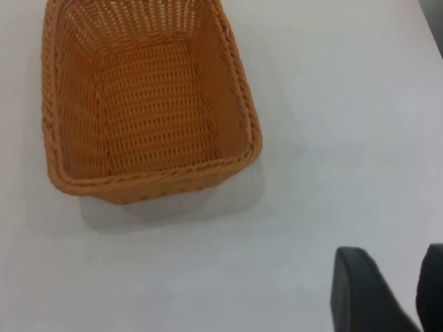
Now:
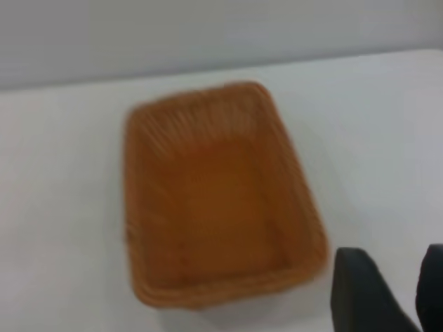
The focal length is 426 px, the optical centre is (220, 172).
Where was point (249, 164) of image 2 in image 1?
[183, 59]
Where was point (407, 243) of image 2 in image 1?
[336, 141]
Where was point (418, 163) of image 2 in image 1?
[354, 66]
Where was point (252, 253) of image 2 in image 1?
[182, 149]
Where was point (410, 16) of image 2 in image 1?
out of view
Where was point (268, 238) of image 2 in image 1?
[200, 134]
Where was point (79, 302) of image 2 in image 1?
out of view
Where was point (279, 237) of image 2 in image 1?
[211, 133]
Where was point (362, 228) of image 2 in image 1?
[294, 127]
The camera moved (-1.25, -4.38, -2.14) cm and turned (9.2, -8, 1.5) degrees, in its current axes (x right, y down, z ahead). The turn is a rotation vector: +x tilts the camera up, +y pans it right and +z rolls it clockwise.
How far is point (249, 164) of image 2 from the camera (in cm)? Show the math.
Match in image 1: (183, 59)
Lens distortion: small
Without the rotation = (183, 59) rotated by (-9.2, 8, -1.5) degrees = (241, 130)
Shift in y = 130 - 164 = -34 px
Pixels from centre = 130 - 172 = -42 px
Depth = (focal length * move down - pixels from centre * move ahead) / shift = (426 * (-4.38) - (-42) * (-2.14)) / (-34) = (-1865.88 - 89.88) / (-34) = -1955.76 / (-34) = 57.5 cm
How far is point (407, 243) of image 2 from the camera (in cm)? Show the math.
Match in image 1: (336, 141)
Lens distortion: small
Without the rotation = (336, 141) rotated by (-9.2, 8, -1.5) degrees = (403, 206)
Shift in y = 206 - 243 = -37 px
Pixels from centre = 206 - 172 = 34 px
Depth = (focal length * move down - pixels from centre * move ahead) / shift = (426 * (-4.38) - 34 * (-2.14)) / (-37) = (-1865.88 - (-72.76)) / (-37) = -1793.12 / (-37) = 48.5 cm
